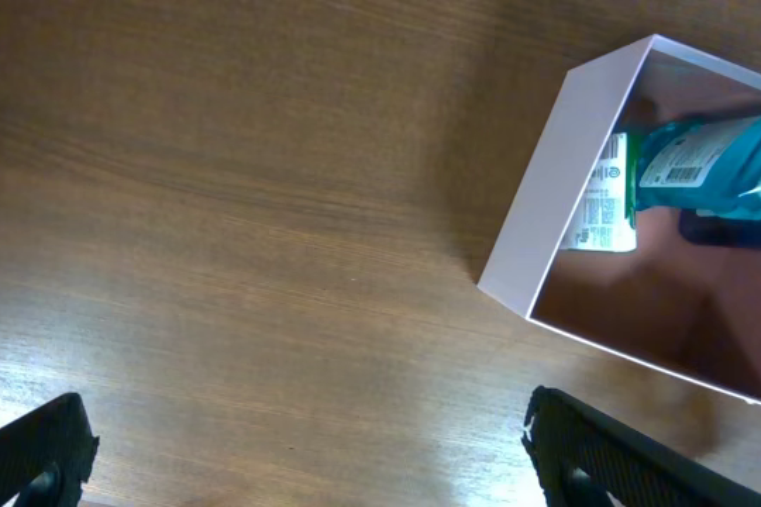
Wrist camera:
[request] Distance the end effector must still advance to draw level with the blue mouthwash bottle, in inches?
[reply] 8.6
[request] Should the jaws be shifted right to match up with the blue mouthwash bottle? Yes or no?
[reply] Yes.
